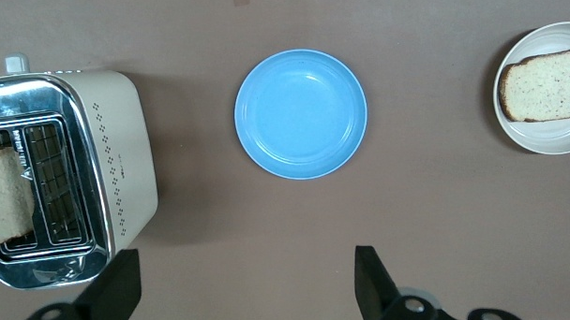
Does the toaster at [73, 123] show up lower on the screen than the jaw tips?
no
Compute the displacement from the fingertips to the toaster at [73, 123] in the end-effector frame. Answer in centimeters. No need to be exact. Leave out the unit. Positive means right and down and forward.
[-21, -4, 23]
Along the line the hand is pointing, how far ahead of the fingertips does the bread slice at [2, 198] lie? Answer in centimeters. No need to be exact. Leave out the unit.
22
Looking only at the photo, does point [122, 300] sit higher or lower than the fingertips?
lower
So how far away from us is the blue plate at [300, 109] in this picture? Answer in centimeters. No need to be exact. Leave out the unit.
56
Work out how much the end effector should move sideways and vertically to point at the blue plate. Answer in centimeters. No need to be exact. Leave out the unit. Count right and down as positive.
[5, -4]
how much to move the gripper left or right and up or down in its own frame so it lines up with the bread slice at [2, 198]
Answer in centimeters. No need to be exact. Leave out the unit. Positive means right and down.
[-28, 5]
